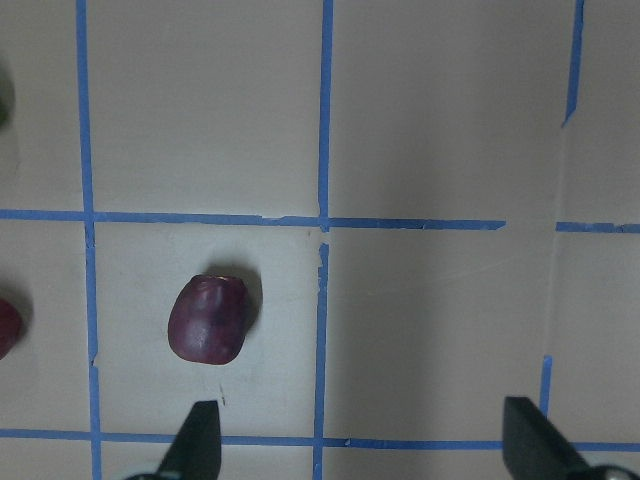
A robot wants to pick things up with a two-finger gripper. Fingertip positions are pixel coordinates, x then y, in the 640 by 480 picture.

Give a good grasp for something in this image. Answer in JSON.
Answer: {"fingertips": [[165, 306], [256, 323]]}

